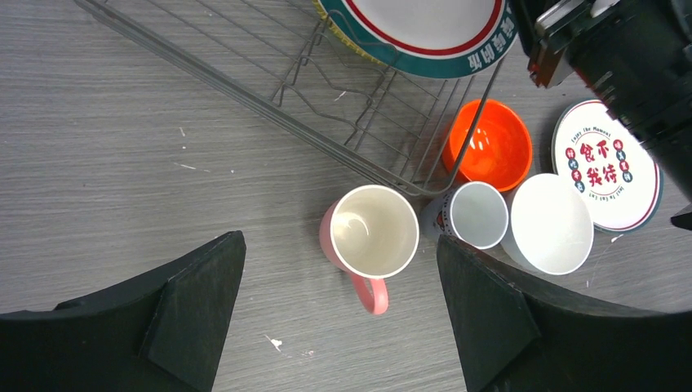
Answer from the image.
1. I wonder which is closer to the gripper fingertips, the pink mug at x=376, y=233 or the orange-red bowl at x=488, y=146.
A) the orange-red bowl
B) the pink mug
B
2. Still short of the white bowl at x=549, y=223 after the jaws advance 0.11 m straight ahead?
A) No
B) Yes
B
3. how far r the fingers from the small grey-blue mug at x=477, y=214
A) 0.27 m
B) 0.47 m
A
